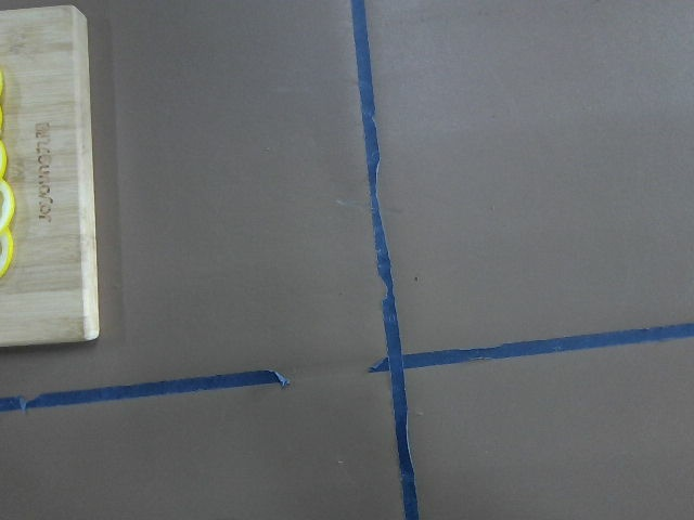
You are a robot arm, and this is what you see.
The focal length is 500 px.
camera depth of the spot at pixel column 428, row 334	36 cm
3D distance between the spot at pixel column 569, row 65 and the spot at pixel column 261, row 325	29 cm
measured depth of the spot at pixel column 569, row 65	36 cm
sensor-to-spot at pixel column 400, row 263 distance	36 cm
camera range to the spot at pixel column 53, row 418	36 cm
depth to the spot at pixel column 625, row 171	36 cm
